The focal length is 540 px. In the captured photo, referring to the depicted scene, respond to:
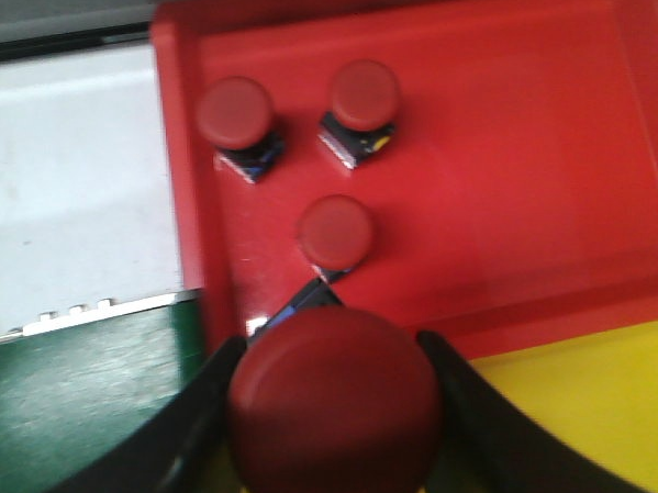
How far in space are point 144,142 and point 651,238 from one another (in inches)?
13.14

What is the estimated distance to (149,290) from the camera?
328 mm

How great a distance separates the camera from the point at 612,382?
339 millimetres

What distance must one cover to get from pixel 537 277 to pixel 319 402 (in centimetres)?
29.2

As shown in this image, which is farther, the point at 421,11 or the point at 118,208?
the point at 421,11

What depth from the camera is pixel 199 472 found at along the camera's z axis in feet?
0.23

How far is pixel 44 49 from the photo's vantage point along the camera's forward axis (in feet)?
1.15

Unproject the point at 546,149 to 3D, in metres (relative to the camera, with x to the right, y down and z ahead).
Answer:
(0.144, -0.064, 0.358)

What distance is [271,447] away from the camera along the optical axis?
0.08m

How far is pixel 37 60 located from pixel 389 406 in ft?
1.19

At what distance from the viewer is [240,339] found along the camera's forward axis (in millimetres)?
112

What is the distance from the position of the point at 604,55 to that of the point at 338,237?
0.811ft

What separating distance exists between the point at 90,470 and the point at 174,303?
0.20 m

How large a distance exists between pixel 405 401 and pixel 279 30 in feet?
1.06

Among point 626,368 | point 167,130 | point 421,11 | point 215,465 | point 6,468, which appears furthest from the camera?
point 421,11

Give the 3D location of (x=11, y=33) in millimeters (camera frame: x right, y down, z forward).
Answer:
(-196, -131, 332)

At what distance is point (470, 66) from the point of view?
1.190 feet

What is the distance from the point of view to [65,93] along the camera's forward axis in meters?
0.35

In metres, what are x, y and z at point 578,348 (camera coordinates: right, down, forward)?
(0.154, 0.063, 0.340)

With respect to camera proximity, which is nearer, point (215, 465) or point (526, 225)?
point (215, 465)

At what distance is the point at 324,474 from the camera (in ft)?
0.27

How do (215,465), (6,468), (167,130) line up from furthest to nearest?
(167,130) > (6,468) > (215,465)

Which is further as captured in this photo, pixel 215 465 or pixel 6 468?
pixel 6 468
